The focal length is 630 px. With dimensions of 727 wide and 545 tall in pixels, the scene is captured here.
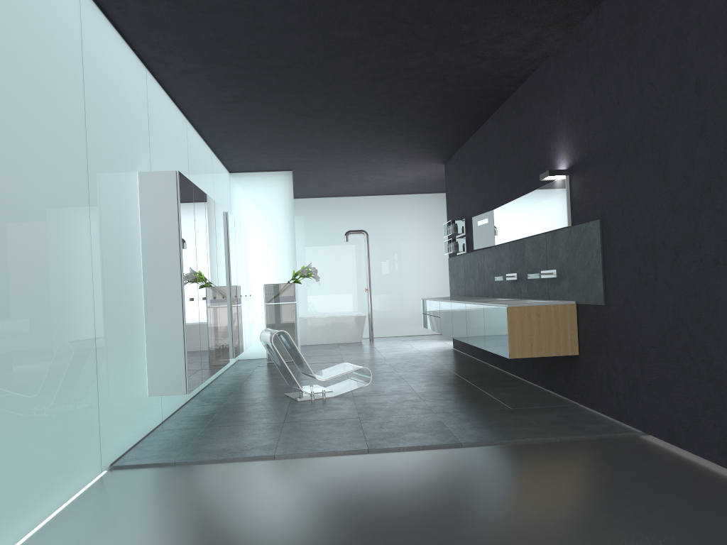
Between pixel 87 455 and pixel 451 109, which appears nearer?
pixel 87 455

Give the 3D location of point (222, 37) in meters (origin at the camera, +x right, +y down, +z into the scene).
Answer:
(-1.35, -2.38, 6.04)

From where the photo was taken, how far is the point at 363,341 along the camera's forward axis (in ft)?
51.4

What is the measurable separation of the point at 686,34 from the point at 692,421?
2746 millimetres

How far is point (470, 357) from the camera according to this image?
36.9 feet

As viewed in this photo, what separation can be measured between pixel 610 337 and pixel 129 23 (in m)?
5.20

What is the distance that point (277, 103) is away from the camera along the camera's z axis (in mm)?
8203

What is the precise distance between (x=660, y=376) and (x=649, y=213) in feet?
4.23

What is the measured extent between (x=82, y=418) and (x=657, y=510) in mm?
3812

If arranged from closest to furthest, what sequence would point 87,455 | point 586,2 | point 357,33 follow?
point 87,455 → point 586,2 → point 357,33

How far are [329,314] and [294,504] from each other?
1267 cm

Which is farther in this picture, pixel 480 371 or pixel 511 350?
pixel 480 371

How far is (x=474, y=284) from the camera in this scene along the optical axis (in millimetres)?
10778

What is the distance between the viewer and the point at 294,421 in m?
6.42

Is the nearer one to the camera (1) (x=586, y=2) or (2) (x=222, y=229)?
(1) (x=586, y=2)

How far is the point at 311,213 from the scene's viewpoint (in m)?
16.6

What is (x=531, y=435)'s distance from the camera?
537 centimetres

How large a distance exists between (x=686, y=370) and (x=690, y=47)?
228 cm

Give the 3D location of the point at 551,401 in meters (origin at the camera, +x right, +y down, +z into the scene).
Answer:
(2.04, 1.25, 6.83)

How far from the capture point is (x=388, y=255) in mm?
16717

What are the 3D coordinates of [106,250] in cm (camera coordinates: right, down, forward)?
(-212, -30, 520)

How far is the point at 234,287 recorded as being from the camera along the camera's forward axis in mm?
9797

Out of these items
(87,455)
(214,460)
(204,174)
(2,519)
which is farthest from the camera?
(204,174)
